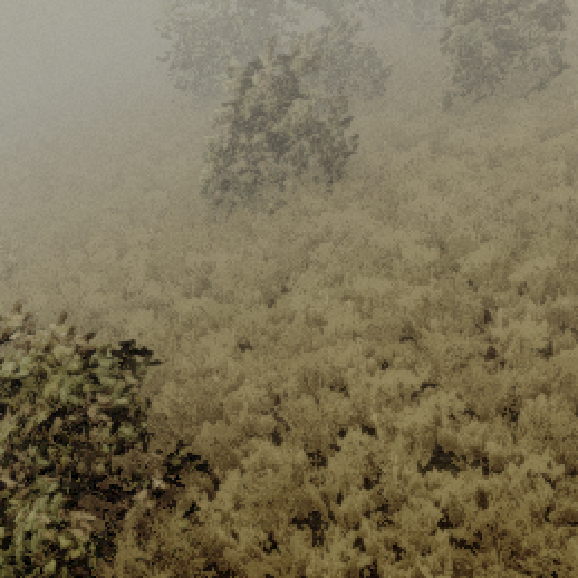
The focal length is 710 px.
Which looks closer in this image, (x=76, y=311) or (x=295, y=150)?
(x=76, y=311)

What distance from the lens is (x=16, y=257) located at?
1677cm

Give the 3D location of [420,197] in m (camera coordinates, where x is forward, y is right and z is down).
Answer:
(13.04, 2.12, -1.49)

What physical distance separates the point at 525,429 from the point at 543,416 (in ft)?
1.91

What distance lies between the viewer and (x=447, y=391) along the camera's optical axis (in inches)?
333

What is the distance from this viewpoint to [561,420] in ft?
22.8

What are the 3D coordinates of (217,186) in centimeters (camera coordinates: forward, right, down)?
(1604, -166, -222)

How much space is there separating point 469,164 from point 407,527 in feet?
32.8

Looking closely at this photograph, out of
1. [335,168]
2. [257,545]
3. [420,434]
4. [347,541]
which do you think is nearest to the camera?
[347,541]

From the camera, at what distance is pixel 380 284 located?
34.0 feet

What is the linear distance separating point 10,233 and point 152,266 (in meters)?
8.91

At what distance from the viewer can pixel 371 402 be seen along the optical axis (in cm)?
805

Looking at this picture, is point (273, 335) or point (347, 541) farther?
point (273, 335)

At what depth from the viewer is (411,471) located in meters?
6.96

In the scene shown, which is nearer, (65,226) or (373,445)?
(373,445)

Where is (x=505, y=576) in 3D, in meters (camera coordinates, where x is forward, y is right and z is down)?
(5.87, 1.67, 2.30)

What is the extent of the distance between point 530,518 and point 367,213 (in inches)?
322

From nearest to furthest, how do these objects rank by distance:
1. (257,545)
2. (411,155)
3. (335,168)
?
(257,545), (335,168), (411,155)

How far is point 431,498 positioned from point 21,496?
3704mm

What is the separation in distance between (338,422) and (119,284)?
6.45m

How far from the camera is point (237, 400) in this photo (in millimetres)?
8947

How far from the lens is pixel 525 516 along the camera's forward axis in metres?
5.92

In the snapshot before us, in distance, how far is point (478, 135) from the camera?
16904 millimetres
